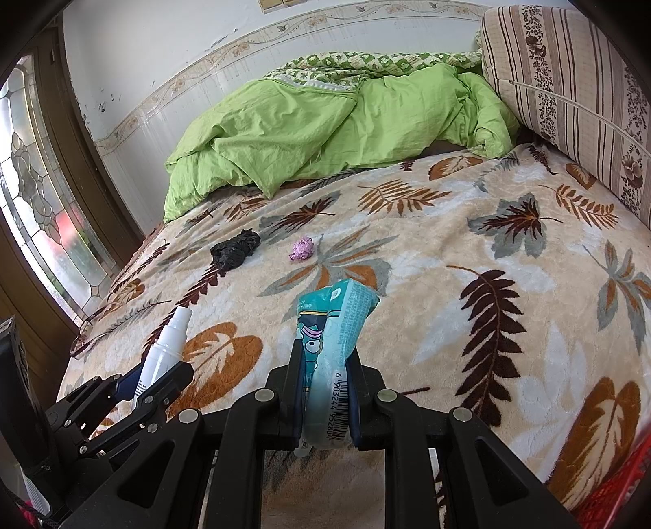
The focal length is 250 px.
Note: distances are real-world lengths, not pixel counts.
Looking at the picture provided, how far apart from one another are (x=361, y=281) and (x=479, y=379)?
159 mm

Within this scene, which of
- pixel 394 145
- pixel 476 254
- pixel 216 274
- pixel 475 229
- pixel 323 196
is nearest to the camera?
pixel 476 254

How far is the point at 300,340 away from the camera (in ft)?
0.375

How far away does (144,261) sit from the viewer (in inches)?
22.44

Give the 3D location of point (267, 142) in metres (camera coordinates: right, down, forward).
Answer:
(-0.124, -0.325, 0.512)

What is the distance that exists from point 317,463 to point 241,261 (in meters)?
0.302

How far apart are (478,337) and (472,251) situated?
0.381 ft

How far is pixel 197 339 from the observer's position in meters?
0.269

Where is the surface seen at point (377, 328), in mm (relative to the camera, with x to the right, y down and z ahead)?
(49, 41, 210)

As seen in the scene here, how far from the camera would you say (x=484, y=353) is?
0.152 metres

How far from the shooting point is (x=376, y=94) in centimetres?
50.6

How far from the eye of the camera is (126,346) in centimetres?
29.6

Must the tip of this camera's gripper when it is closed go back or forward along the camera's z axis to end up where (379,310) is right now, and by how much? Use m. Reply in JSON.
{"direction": "forward", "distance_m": 0.096}

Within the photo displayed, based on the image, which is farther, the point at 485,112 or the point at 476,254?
the point at 485,112

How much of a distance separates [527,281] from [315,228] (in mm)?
302

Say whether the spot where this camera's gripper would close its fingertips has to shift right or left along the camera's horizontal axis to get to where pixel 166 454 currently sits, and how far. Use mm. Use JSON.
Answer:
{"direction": "left", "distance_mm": 46}

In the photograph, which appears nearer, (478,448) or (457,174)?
(478,448)

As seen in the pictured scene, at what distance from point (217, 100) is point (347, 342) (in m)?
1.035

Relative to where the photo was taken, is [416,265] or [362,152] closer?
[416,265]

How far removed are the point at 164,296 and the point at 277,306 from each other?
0.804ft

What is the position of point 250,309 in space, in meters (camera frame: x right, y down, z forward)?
(-0.083, 0.034, 0.285)

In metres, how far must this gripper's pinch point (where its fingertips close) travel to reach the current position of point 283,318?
0.135

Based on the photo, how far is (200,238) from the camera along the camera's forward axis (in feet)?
1.678

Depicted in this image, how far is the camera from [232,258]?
1.162 ft

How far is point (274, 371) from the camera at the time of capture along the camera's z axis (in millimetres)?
95

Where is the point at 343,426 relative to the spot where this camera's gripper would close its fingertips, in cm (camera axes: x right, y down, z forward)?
(0.8, 2.4, -3.8)

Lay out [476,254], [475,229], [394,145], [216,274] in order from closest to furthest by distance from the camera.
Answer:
[476,254], [475,229], [216,274], [394,145]
